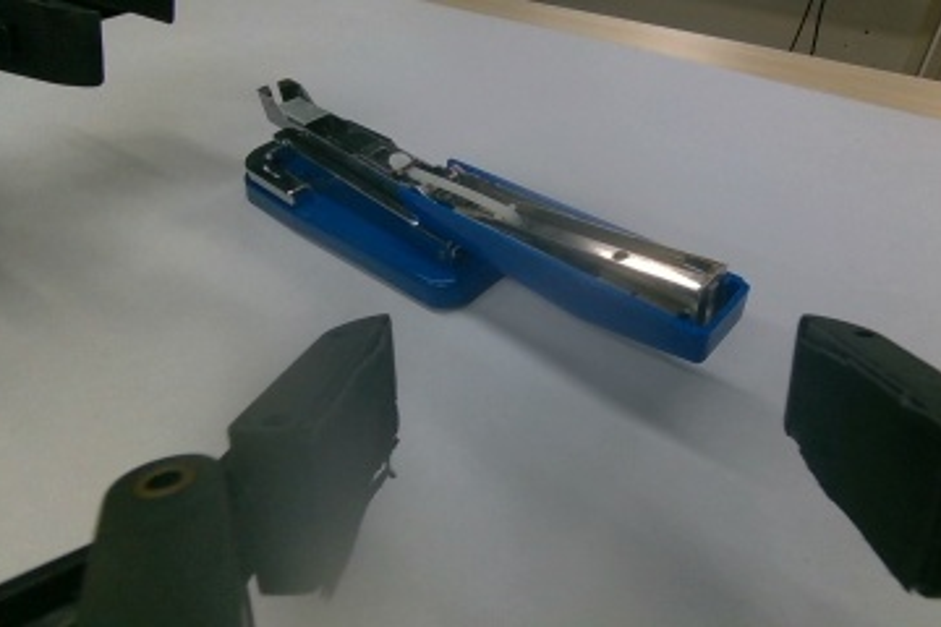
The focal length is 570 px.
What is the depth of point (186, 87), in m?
0.343
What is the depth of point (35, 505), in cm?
14.9
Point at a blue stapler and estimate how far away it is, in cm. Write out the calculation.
Pixel: (437, 228)
Edges: (455, 308), (509, 180)
Size in pixels = sqrt((509 - 455)^2 + (308 - 180)^2) = 139 px
Physical size ≈ 4.6 cm
Distance = focal length * physical size / size in pixels = 570 * 4.6 / 139 = 18.9 cm
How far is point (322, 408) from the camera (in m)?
0.068
